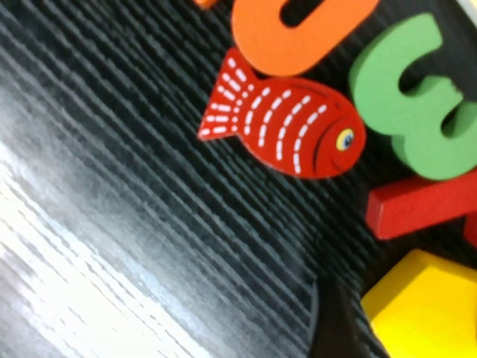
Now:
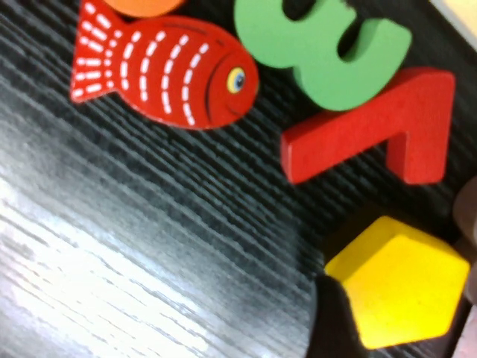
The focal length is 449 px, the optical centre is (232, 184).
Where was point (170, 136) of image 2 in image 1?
[267, 179]
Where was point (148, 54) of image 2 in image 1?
[273, 107]
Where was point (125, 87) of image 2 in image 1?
[246, 133]
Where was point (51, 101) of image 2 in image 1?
[171, 134]
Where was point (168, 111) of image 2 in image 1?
[279, 158]
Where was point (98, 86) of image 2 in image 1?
[224, 129]
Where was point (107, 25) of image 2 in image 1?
[243, 79]
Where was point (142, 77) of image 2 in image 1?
[263, 126]
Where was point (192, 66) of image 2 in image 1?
[309, 122]
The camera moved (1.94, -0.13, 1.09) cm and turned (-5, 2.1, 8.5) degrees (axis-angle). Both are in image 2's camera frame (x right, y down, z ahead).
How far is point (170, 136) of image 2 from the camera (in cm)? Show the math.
Same point in image 1: (267, 179)
Lens distortion: small
Corrected for the turn = (267, 179) rotated by (5, -2.1, -8.5) degrees = (247, 136)
Parallax in x = 247 - 170 = 77 px
Pixels from centre = 247 - 232 = 15 px
Depth = (focal length * move right - pixels from centre * move ahead) / parallax = (449 * 1.94 - 15 * 1.09) / 77 = (871.06 - 16.35) / 77 = 854.71 / 77 = 11.1 cm
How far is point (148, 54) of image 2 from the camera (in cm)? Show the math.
Same point in image 1: (273, 107)
Lens distortion: small
Corrected for the turn = (273, 107) rotated by (5, -2.1, -8.5) degrees = (242, 62)
Parallax in x = 242 - 148 = 94 px
Pixels from centre = 242 - 232 = 10 px
Depth = (focal length * move right - pixels from centre * move ahead) / parallax = (449 * 1.94 - 10 * 1.09) / 94 = (871.06 - 10.9) / 94 = 860.16 / 94 = 9.2 cm
